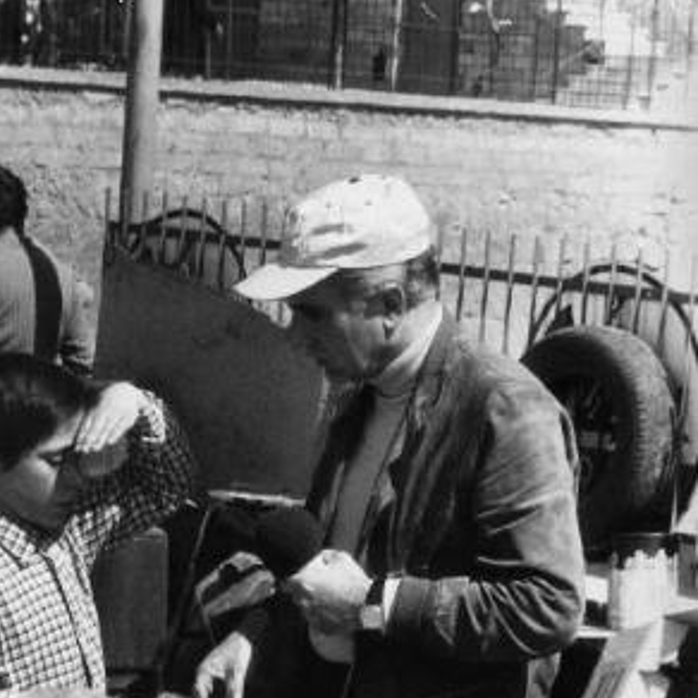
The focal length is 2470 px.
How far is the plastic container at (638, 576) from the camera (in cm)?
768.4
